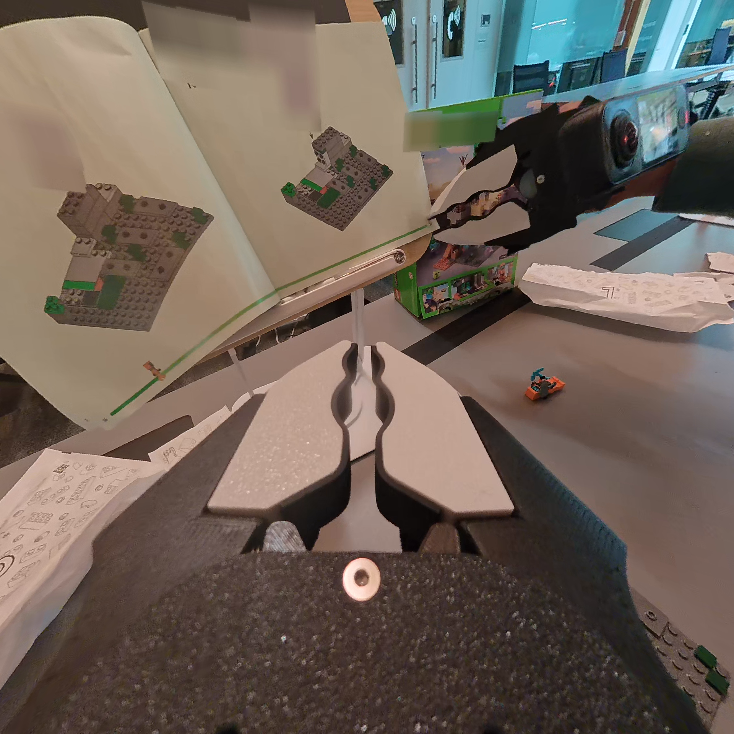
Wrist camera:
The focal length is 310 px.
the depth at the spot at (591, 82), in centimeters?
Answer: 430.7 centimeters
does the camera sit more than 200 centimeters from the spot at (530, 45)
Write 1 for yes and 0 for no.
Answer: 1
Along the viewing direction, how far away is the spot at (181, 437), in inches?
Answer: 14.6 inches
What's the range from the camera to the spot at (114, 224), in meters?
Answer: 0.171 meters
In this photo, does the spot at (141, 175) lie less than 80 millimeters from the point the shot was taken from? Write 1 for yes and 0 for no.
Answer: 0
